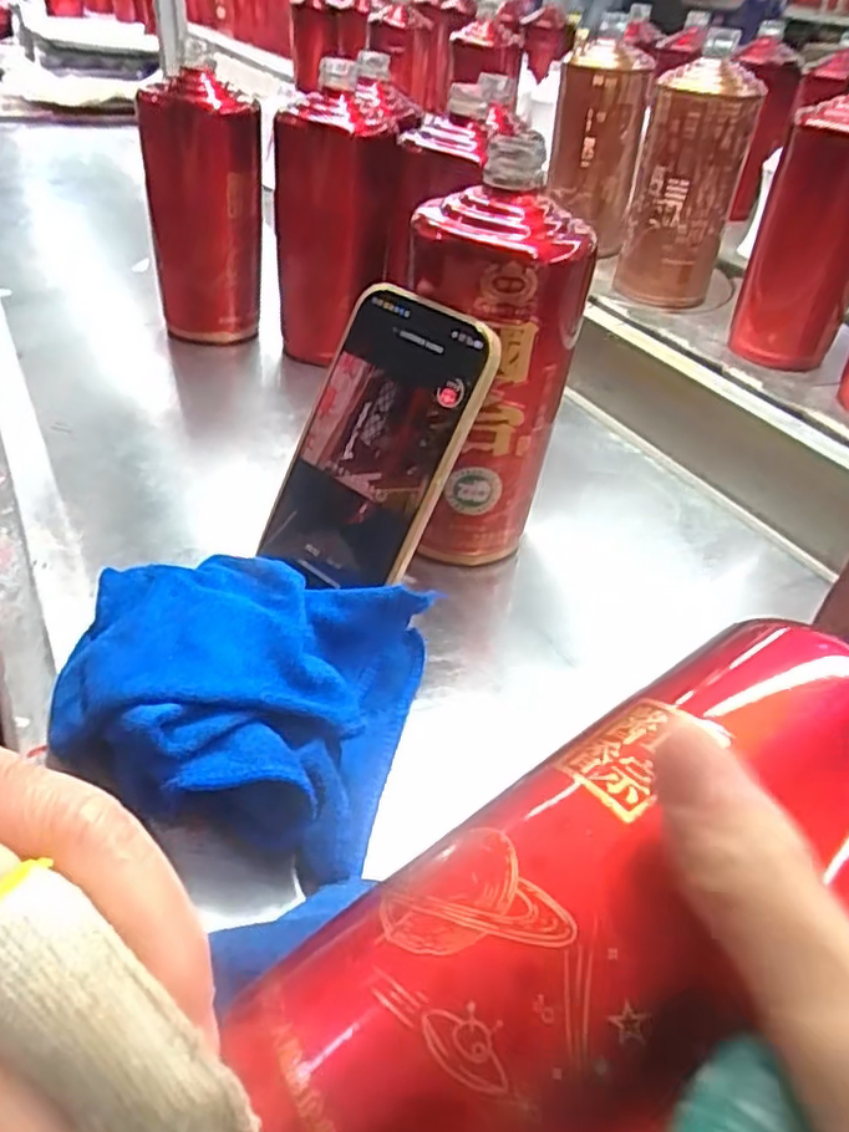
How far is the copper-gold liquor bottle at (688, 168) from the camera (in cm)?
65.3
